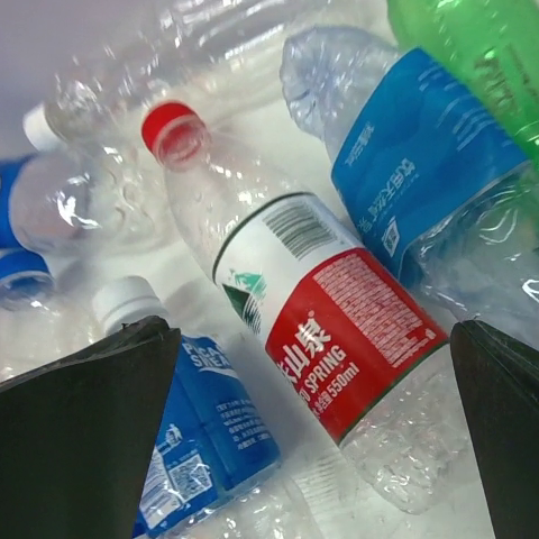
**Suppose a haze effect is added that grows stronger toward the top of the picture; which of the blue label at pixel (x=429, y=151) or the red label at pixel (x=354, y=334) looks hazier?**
the blue label

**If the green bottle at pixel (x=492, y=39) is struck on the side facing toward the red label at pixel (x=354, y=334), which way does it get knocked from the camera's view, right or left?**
right

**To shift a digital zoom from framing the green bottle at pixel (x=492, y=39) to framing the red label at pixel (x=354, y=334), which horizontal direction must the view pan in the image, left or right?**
left

